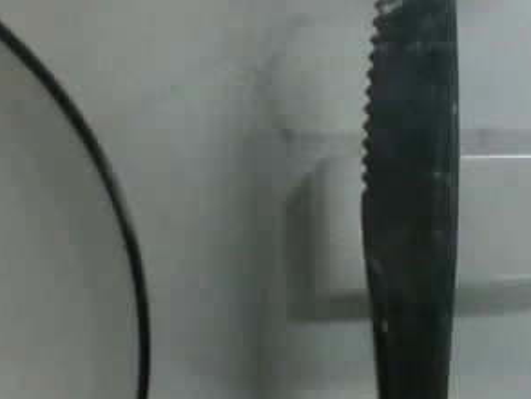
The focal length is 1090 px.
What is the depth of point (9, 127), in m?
0.240
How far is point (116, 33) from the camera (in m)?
0.249
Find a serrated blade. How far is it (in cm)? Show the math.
Pixel: (412, 111)
Edge pixels: (366, 131), (457, 133)
Span in the image = √((457 - 366)² + (133 - 131)²) = 91 px
Actual span ≈ 1.4 cm
Distance from the camera = focal length · actual span / span in the image = 1090 · 1.4 / 91 = 16.8 cm
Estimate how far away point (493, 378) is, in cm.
24.5
